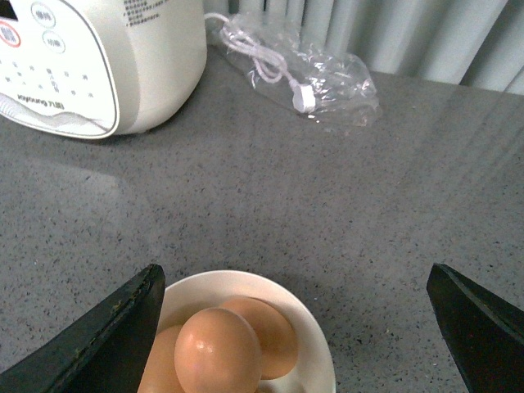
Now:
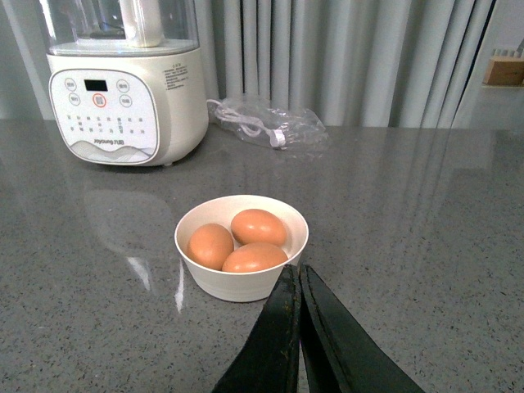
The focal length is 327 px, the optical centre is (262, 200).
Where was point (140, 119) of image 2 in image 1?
[84, 76]
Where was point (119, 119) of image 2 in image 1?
[48, 70]
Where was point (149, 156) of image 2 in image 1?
[106, 131]
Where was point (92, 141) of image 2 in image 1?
[15, 96]
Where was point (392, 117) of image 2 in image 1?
[469, 70]
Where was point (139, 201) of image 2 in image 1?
[87, 209]
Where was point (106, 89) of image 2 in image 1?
[14, 17]
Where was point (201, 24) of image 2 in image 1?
out of view
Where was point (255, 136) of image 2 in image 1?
[274, 83]
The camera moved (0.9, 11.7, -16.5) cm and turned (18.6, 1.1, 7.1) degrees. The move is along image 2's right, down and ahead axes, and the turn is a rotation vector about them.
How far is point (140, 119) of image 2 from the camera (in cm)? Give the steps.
Match in image 1: (84, 76)
Lens distortion: small
Corrected for the turn = (84, 76) rotated by (-18.6, -1.1, -7.1) degrees = (79, 208)
Parallax in y = 208 − 119 = 89 px
Pixels from centre = 208 − 200 = 8 px
Depth = (focal length × move down − pixels from centre × move ahead) / parallax = (327 × 11.7 − 8 × (-16.5)) / 89 = (3825.9 − (-132)) / 89 = 3957.9 / 89 = 44.5 cm
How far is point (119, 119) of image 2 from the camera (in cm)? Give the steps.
Match in image 1: (48, 70)
Lens distortion: small
Corrected for the turn = (48, 70) rotated by (-18.6, -1.1, -7.1) degrees = (44, 207)
Parallax in y = 207 − 119 = 88 px
Pixels from centre = 207 − 200 = 7 px
Depth = (focal length × move down − pixels from centre × move ahead) / parallax = (327 × 11.7 − 7 × (-16.5)) / 88 = (3825.9 − (-115.5)) / 88 = 3941.4 / 88 = 44.8 cm
